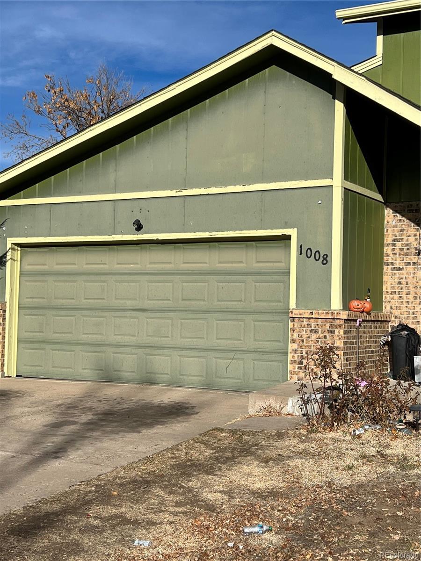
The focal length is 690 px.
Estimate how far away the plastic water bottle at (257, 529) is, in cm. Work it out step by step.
Endpoints: (242, 529), (272, 529)
Real span ≈ 20.6 cm
Span in the image = 272 − 242 = 30 px
Depth = focal length × real span / span in the image = 690 × 20.6 / 30 = 473.8 cm
